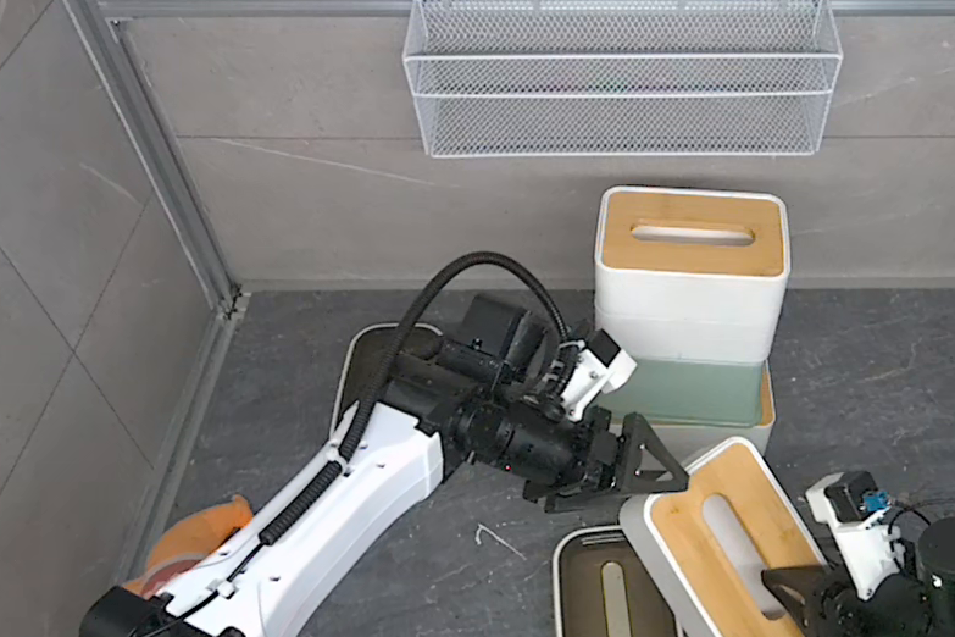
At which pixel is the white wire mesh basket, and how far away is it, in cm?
(529, 97), 100.8 cm
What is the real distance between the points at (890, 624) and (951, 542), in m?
0.098
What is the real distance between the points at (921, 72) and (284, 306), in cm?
86.8
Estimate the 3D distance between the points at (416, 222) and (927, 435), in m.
0.685
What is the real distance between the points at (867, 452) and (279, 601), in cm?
76.6
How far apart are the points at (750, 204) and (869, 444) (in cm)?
36.5
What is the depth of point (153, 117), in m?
1.036
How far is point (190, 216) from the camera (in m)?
1.141
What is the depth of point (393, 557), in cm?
97.4
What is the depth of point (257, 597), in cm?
46.1
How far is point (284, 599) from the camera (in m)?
0.469
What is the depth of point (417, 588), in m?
0.950
